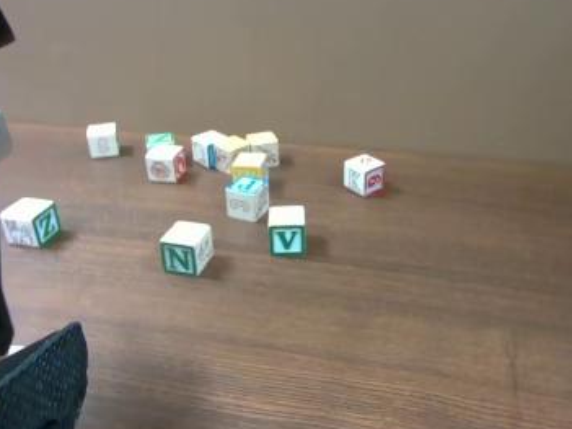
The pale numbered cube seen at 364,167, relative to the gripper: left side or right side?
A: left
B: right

B: right

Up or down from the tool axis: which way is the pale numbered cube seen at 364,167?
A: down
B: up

A: down

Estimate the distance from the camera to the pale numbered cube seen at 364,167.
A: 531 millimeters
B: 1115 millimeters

A: 531 millimeters

